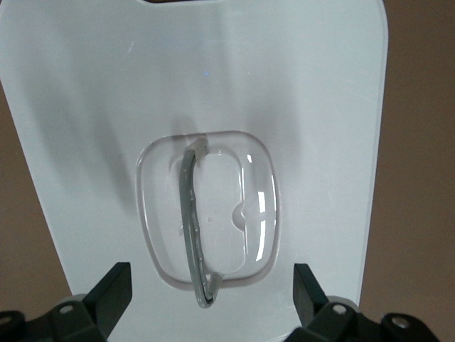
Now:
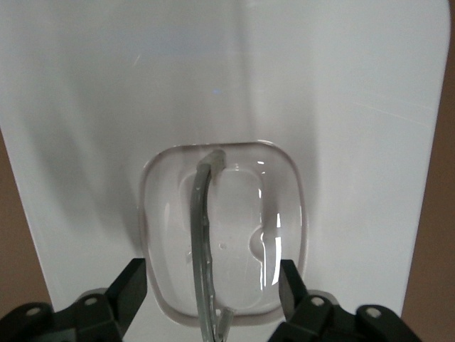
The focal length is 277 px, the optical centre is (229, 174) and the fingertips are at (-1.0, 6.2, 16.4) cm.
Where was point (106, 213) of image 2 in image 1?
[107, 189]
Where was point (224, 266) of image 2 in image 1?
[211, 236]
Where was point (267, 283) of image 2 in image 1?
[249, 251]
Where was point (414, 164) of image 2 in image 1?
[365, 143]
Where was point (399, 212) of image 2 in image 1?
[356, 185]
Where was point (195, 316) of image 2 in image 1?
[189, 282]
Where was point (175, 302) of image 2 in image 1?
[171, 270]
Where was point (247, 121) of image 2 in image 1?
[227, 111]
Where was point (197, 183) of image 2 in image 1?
[184, 166]
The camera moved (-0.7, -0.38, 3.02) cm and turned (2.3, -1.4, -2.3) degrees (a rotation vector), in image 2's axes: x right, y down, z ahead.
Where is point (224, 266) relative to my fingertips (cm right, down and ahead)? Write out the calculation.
In image 1: (211, 236)
Lens distortion: small
Corrected for the turn = (211, 236) rotated by (-2.3, 1.4, 2.3) degrees = (215, 247)
Parallax in y = 247 − 266 = -19 px
Pixels from centre = 247 − 174 = 73 px
Depth = (focal length × move down − pixels from centre × move ahead) ÷ parallax = (277 × (-0.38) − 73 × 3.02) ÷ (-19) = (-105.26 − 220.46) ÷ (-19) = -325.72 ÷ (-19) = 17.1 cm
Right of the camera = (x − centre x) × depth ÷ focal length = (224 − 229) × 17.1 ÷ 277 = -0.3 cm
Down from the camera = (y − centre y) × depth ÷ focal length = (266 − 174) × 17.1 ÷ 277 = 5.7 cm
Offset = (right, down, depth) − fingertips = (-0.3, 5.7, 17.1) − (-1.0, 6.2, 16.4) = (0.7, -0.5, 0.7) cm
Between the fingers? maybe
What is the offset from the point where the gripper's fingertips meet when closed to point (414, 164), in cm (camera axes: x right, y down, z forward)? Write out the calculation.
In image 1: (365, 143)
Lens distortion: small
Corrected for the turn = (365, 143) rotated by (-2.3, 1.4, 2.3) degrees = (374, 160)
Parallax in x = 374 − 414 = -40 px
Pixels from centre = 374 − 229 = 145 px
Depth = (focal length × move right − pixels from centre × move ahead) ÷ parallax = (277 × (-0.7) − 145 × 3.02) ÷ (-40) = (-193.9 − 437.9) ÷ (-40) = -631.8 ÷ (-40) = 15.8 cm
Right of the camera ≈ 10.7 cm
Down from the camera ≈ -0.6 cm
Offset = (right, down, depth) − fingertips = (10.7, -0.6, 15.8) − (-1.0, 6.2, 16.4) = (11.7, -6.8, -0.6) cm
Between the fingers? no
